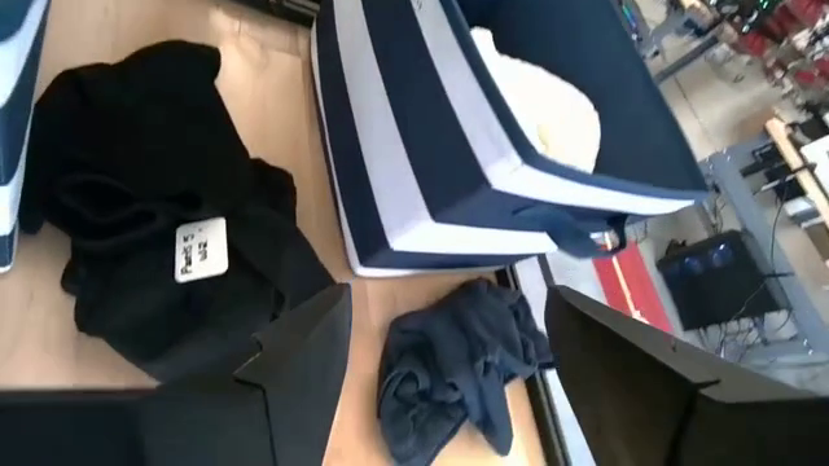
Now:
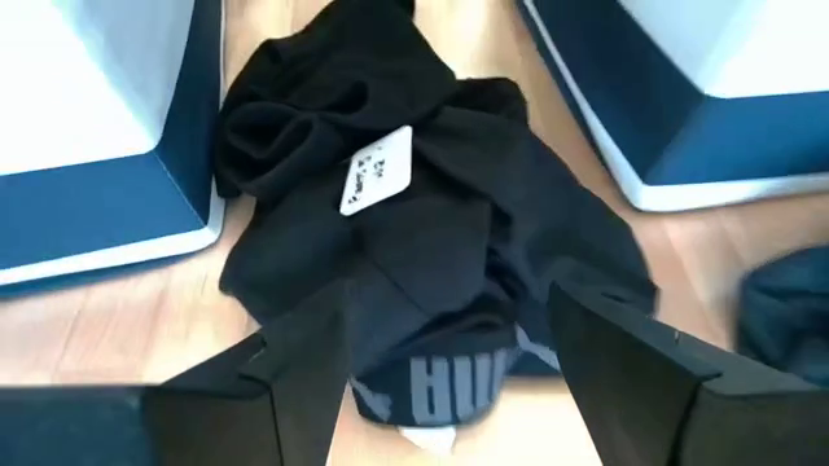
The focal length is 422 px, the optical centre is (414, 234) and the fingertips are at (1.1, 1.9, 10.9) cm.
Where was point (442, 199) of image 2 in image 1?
[246, 280]
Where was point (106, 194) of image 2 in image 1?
out of view
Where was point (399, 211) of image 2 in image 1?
[219, 284]
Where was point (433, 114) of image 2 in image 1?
[238, 206]
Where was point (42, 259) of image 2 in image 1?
out of view
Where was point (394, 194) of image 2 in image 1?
[217, 274]
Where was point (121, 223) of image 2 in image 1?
out of view
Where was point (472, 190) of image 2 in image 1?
[264, 277]
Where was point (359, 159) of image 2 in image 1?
[183, 235]
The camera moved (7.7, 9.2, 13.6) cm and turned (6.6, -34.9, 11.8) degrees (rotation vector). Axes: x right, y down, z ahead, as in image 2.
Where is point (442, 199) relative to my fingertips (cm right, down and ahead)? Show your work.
Match in image 1: (246, 280)
Lens distortion: small
Without the rotation = (246, 280) rotated by (-6.6, 34.9, -11.8) degrees = (529, 335)
Parallax in y = 335 − 199 = 136 px
Pixels from centre = 335 − 234 = 101 px
Depth = (focal length × move down − pixels from centre × move ahead) ÷ parallax = (422 × 9.2 − 101 × 13.6) ÷ 136 = (3882.4 − 1373.6) ÷ 136 = 2508.8 ÷ 136 = 18.4 cm
Right of the camera = (x − centre x) × depth ÷ focal length = (442 − 414) × 18.4 ÷ 422 = 1.2 cm
Down from the camera = (y − centre y) × depth ÷ focal length = (199 − 234) × 18.4 ÷ 422 = -1.5 cm
Offset = (right, down, depth) − fingertips = (1.2, -1.5, 18.4) − (1.1, 1.9, 10.9) = (0.1, -3.4, 7.5) cm
Would closing now pinch that exact spot? no
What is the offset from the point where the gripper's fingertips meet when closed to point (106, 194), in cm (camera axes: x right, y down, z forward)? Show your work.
Match in image 1: out of view, so can't triangulate
Depth by eye ≈ 20.1 cm
Right of the camera ≈ -14.9 cm
Down from the camera ≈ -1.9 cm
Offset = (right, down, depth) − fingertips = (-14.9, -1.9, 20.1) − (1.1, 1.9, 10.9) = (-16.0, -3.8, 9.2) cm
Would closing now pinch that exact spot? no
